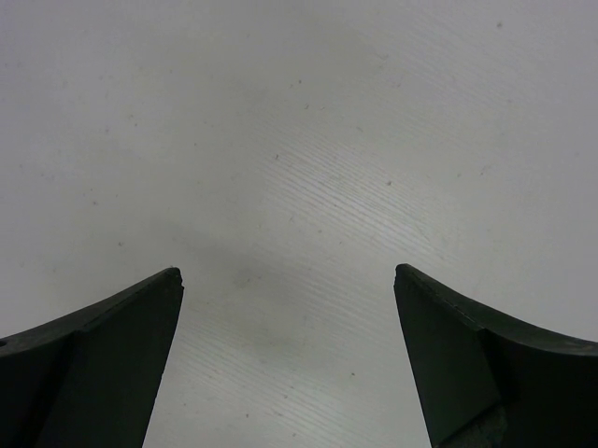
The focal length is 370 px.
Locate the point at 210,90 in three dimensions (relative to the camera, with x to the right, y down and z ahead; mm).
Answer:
(-66, -100, 270)

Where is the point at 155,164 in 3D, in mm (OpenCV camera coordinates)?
(-106, -45, 268)

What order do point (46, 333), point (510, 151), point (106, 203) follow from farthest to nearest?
point (510, 151)
point (106, 203)
point (46, 333)

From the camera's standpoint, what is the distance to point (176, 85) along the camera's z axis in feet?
0.880

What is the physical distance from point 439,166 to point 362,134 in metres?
0.065

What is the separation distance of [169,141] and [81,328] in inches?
8.14

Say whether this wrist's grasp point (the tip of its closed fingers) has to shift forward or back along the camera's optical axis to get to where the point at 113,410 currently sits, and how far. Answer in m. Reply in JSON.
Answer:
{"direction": "back", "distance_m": 0.055}

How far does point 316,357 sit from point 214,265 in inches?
4.05

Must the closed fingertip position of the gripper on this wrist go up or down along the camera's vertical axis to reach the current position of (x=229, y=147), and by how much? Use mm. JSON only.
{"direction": "up", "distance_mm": 78}

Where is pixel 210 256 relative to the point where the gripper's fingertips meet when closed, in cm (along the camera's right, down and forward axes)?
(-6.1, 0.2, 12.2)

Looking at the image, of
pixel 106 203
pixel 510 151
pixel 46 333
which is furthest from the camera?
pixel 510 151

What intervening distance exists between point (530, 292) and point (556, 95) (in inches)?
6.21

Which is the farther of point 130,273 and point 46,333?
point 130,273

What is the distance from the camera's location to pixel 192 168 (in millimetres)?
270

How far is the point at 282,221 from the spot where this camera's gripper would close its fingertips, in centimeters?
12.8

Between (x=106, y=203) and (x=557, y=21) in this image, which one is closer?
(x=106, y=203)

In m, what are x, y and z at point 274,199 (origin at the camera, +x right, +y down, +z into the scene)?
(-0.020, -0.020, 0.274)

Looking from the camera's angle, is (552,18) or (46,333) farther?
(552,18)

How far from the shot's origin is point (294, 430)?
10.89 inches

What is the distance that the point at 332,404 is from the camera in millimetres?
278

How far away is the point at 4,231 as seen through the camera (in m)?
0.261

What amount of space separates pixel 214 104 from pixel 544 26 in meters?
0.265

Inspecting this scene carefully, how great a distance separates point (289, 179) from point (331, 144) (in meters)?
0.041

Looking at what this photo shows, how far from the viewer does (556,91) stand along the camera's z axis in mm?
289

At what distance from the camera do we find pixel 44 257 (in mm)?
263

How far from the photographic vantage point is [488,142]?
0.937ft

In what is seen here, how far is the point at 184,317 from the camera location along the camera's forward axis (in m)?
0.270
